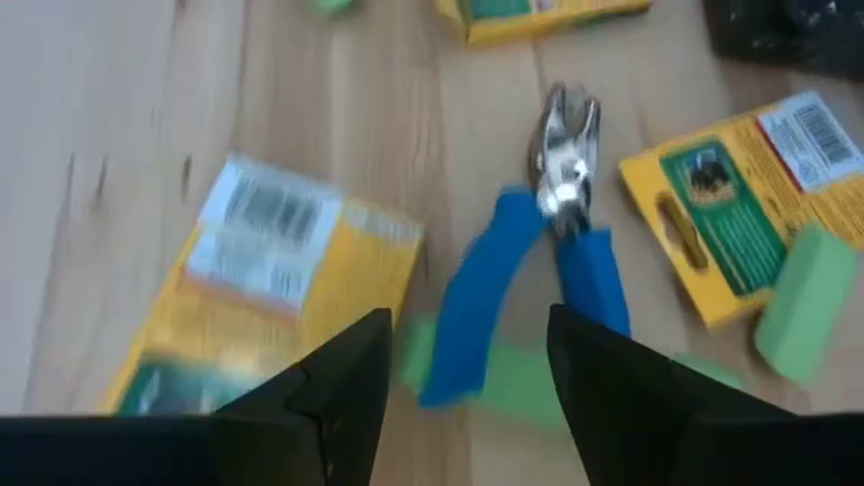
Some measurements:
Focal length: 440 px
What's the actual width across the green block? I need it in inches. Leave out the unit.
1.0
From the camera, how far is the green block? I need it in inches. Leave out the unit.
6.5
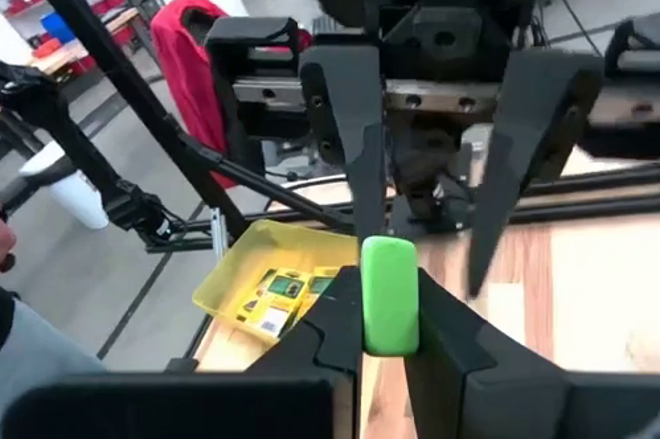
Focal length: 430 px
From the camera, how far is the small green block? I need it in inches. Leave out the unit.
3.1
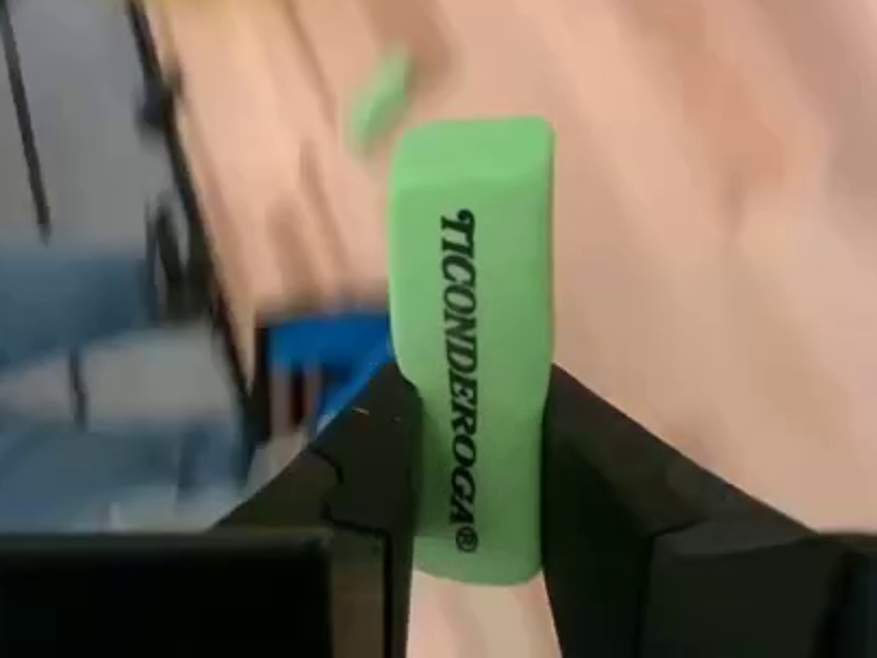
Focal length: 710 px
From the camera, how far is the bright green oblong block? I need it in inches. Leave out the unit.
3.4
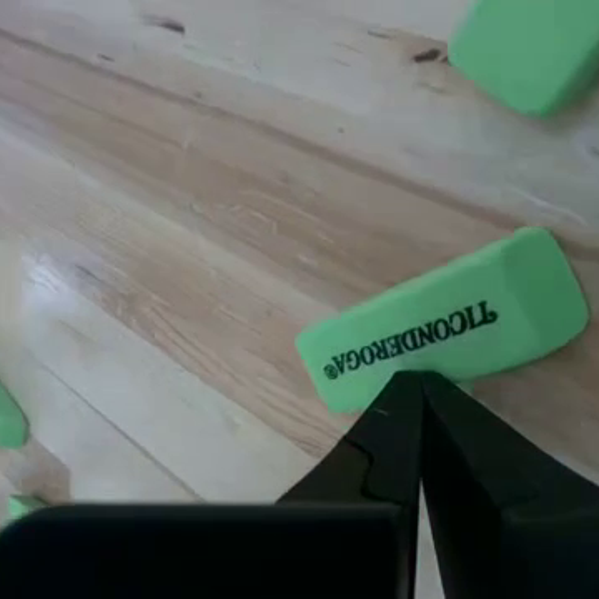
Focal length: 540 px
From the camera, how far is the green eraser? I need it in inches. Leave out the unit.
4.0
